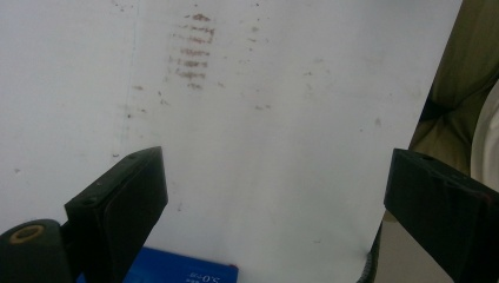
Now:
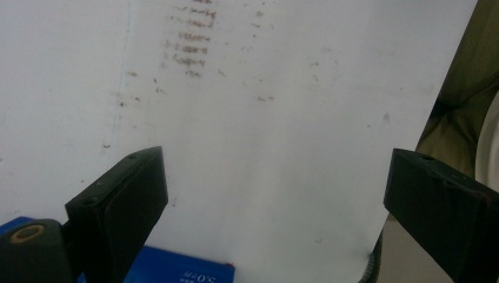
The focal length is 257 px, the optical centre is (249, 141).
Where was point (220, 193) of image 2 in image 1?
[222, 198]
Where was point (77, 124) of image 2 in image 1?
[87, 135]
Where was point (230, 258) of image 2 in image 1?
[233, 260]
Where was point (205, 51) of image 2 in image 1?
[205, 65]
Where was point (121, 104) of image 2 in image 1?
[129, 116]
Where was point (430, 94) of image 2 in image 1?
[418, 99]
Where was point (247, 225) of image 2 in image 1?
[249, 228]
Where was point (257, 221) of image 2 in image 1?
[258, 223]
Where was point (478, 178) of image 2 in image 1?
[474, 178]
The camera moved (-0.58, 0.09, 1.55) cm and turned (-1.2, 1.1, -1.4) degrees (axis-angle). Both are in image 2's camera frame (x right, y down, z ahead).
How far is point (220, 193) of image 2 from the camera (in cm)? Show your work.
Same point in image 1: (222, 198)
Lens distortion: small
With the camera's turn undone = (222, 198) rotated by (1.2, -1.1, 1.4) degrees = (216, 192)
Disparity in x = 216 - 220 = -4 px, too small to triangulate
Estimated depth ≈ 26.8 cm
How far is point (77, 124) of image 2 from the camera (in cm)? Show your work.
Same point in image 1: (87, 135)
Lens distortion: small
With the camera's turn undone = (87, 135) rotated by (1.2, -1.1, 1.4) degrees = (80, 125)
Disparity in x = 80 - 77 = 3 px, too small to triangulate
Estimated depth ≈ 25.8 cm
